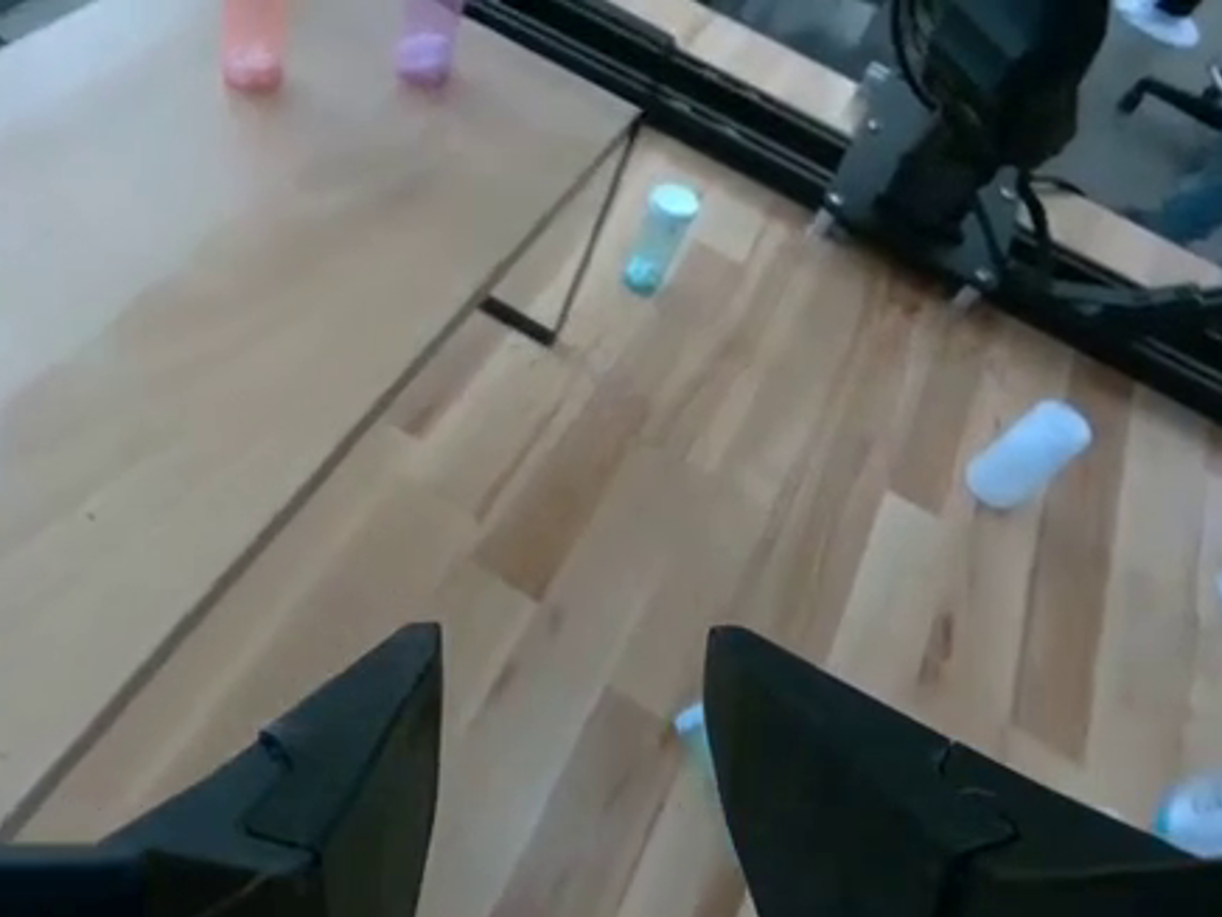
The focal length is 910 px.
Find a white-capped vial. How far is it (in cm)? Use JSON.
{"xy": [674, 206], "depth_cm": 49.9}
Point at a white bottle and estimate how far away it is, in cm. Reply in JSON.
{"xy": [1015, 466], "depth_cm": 49.3}
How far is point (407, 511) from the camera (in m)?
0.43
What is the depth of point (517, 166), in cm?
34.8
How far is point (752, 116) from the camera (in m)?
0.64
